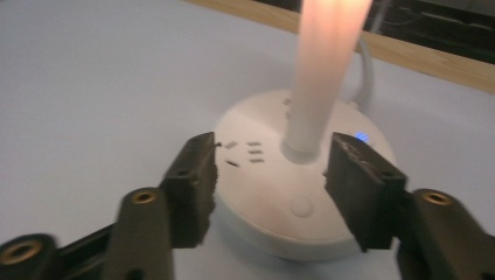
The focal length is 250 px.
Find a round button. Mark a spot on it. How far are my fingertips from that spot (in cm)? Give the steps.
Where the fingertips would meet: pixel (267, 154), depth ≈ 11.2 cm
Round button: pixel (302, 207), depth ≈ 13.3 cm
Forward = object depth - fingertip depth = 13.3 - 11.2 = 2.1 cm
Right of the fingertips ≈ 2.0 cm
Down from the fingertips ≈ 2.9 cm
Distance = √(forward² + right² + down²) = √(2.1² + 2.0² + 2.9²) = 4.1 cm
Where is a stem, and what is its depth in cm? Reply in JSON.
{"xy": [318, 88], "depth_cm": 11.1}
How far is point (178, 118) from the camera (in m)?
0.213
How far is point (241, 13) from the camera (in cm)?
35.1
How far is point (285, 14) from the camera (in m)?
0.355
